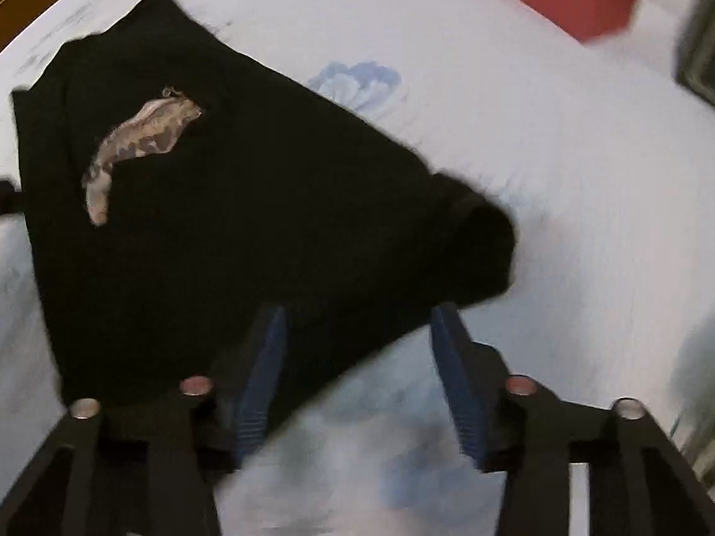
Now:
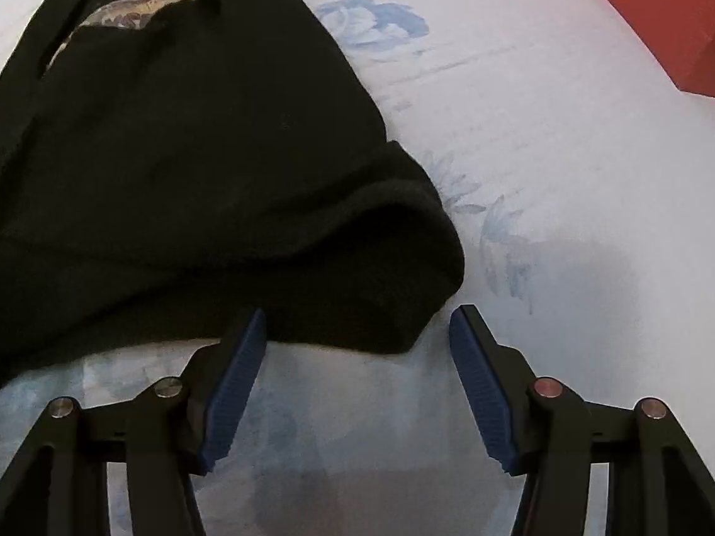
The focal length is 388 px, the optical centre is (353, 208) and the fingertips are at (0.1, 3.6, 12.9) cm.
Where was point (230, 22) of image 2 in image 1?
[247, 118]
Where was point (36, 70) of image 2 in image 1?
[83, 216]
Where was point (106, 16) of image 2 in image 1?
[117, 147]
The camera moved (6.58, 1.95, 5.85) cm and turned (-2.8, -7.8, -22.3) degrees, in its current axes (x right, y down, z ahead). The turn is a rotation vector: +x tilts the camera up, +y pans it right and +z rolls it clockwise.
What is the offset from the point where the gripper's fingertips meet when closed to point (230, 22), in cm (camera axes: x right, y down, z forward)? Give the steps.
Same point in image 1: (247, 118)
Lens distortion: too large to triangulate
Estimated depth: about 19.6 cm
Right of the camera: about -7.1 cm
Down from the camera: about -10.7 cm
From the fingertips = (right, down, depth) - fingertips = (-7.1, -10.7, 19.6) - (0.1, 3.6, 12.9) = (-7.2, -14.3, 6.7) cm
Between the fingers? no
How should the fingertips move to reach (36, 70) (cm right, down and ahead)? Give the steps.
Same point in image 1: (83, 216)
Lens distortion: too large to triangulate
Estimated depth: about 19.0 cm
Right of the camera: about -22.2 cm
Down from the camera: about -9.7 cm
From the fingertips = (right, down, depth) - fingertips = (-22.2, -9.7, 19.0) - (0.1, 3.6, 12.9) = (-22.3, -13.3, 6.1) cm
Between the fingers? no
